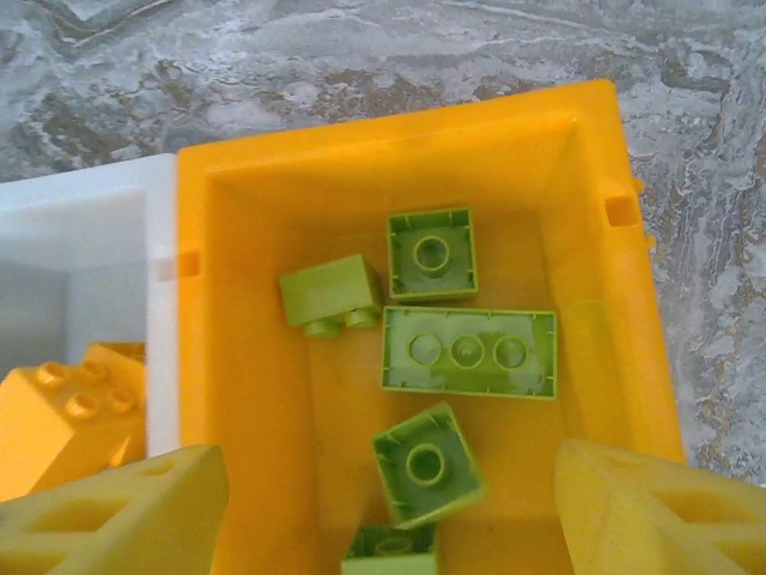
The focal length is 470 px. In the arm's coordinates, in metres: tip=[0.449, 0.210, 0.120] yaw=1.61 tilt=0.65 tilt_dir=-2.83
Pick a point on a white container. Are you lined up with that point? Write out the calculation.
White container: at (86, 234)
Going straight down, the gripper lands at: (431, 427)
Gap right in the picture ≈ -0.119 m
Gap up in the picture ≈ 0.071 m
Picture right, in the arm's axes = (cos(yaw), sin(yaw)) = (cos(1.61), sin(1.61)) = (-0.039, 0.999)
Picture up, in the arm's axes = (-sin(yaw), cos(yaw)) = (-0.999, -0.039)
Move = gap right × picture right + gap up × picture up = -0.119 × (-0.039, 0.999) + 0.071 × (-0.999, -0.039) = (-0.066, -0.122) m
Target = tip + move = (0.449, 0.210) + (-0.066, -0.122) = (0.383, 0.088) m
Length of the move = √((-0.066)² + (-0.122)²) = 0.139 m
Lined up (within 0.02 m)? 0.139 ≥ 0.02, so no
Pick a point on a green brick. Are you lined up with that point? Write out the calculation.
Green brick: at (439, 350)
Going straight down, the gripper lands at: (431, 427)
Gap right in the picture ≈ 0.003 m
Gap up in the picture ≈ 0.027 m
Picture right, in the arm's axes = (cos(yaw), sin(yaw)) = (cos(1.61), sin(1.61)) = (-0.039, 0.999)
Picture up, in the arm's axes = (-sin(yaw), cos(yaw)) = (-0.999, -0.039)
Move = gap right × picture right + gap up × picture up = 0.003 × (-0.039, 0.999) + 0.027 × (-0.999, -0.039) = (-0.027, 0.002) m
Target = tip + move = (0.449, 0.210) + (-0.027, 0.002) = (0.422, 0.212) m
Length of the move = √((-0.027)² + 0.002²) = 0.027 m
Lined up (within 0.02 m)? 0.027 ≥ 0.02, so no
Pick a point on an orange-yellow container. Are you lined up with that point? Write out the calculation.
Orange-yellow container: at (293, 406)
Going straight down, the gripper lands at: (431, 427)
Gap right in the picture ≈ -0.051 m
Gap up in the picture ≈ 0.007 m
Picture right, in the arm's axes = (cos(yaw), sin(yaw)) = (cos(1.61), sin(1.61)) = (-0.039, 0.999)
Picture up, in the arm's axes = (-sin(yaw), cos(yaw)) = (-0.999, -0.039)
Move = gap right × picture right + gap up × picture up = -0.051 × (-0.039, 0.999) + 0.007 × (-0.999, -0.039) = (-0.005, -0.051) m
Target = tip + move = (0.449, 0.210) + (-0.005, -0.051) = (0.444, 0.159) m
Length of the move = √((-0.005)² + (-0.051)²) = 0.051 m
Lined up (within 0.02 m)? 0.051 ≥ 0.02, so no
